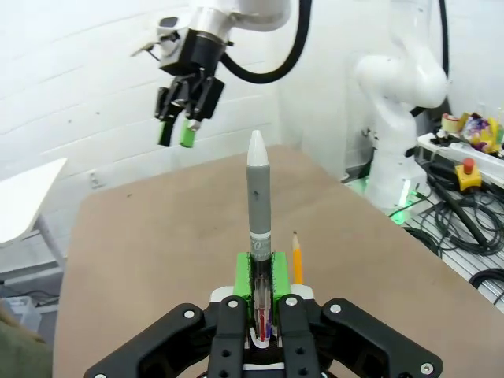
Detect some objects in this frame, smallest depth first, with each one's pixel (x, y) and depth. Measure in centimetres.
red emergency stop button: [468, 163]; 65.5 cm
white table: [23, 195]; 74.9 cm
white table: [424, 142]; 88.9 cm
clear plastic bin: [23, 309]; 130.0 cm

